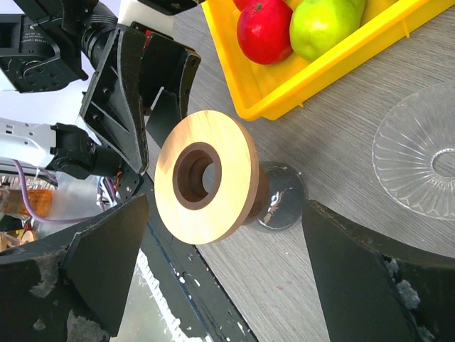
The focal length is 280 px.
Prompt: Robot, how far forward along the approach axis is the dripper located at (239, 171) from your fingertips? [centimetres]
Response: about 6 centimetres

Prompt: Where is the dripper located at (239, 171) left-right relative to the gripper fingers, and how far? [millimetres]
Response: right 11 millimetres

